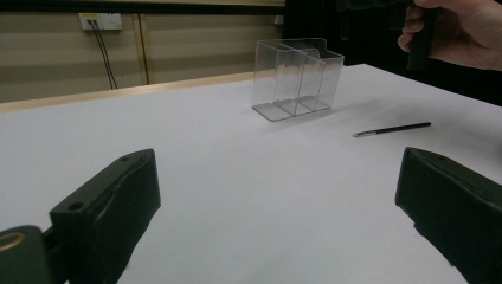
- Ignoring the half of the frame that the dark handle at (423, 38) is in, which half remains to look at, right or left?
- left
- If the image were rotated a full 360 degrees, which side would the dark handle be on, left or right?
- right
